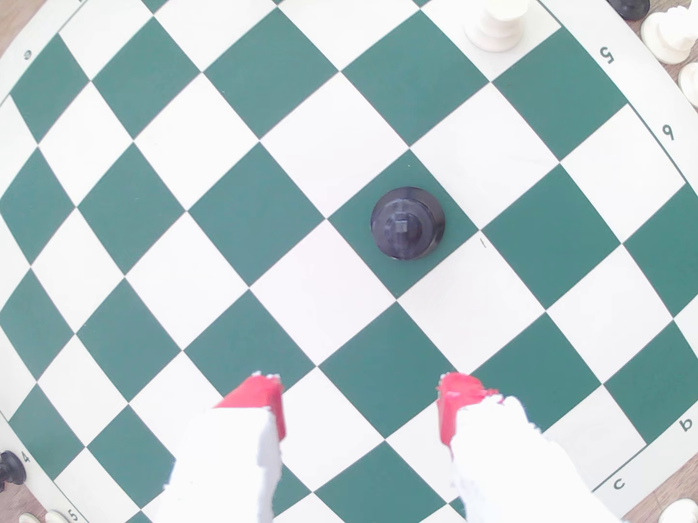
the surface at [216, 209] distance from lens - 20.4 cm
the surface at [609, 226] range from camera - 18.8 cm
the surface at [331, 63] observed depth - 19.5 cm
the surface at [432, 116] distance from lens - 19.2 cm
